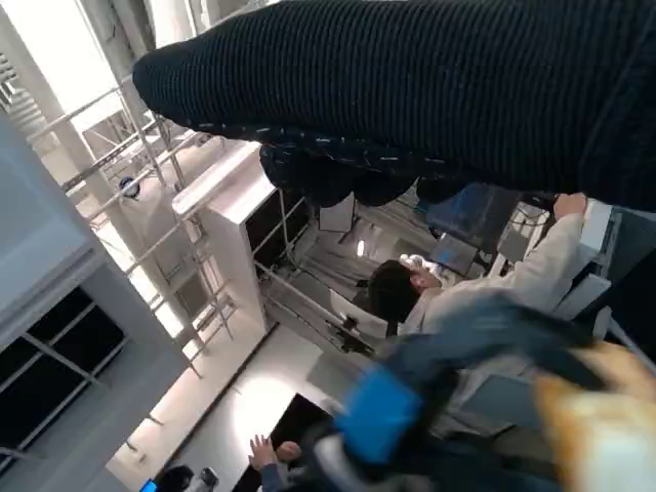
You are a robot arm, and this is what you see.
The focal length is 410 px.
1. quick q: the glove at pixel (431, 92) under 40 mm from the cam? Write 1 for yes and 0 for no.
0
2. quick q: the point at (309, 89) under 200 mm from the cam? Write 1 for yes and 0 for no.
1
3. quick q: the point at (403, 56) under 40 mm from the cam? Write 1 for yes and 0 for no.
0
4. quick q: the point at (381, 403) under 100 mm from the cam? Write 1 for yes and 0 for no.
0
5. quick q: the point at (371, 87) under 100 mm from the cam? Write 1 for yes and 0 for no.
1
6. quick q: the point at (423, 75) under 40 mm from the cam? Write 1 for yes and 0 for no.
0
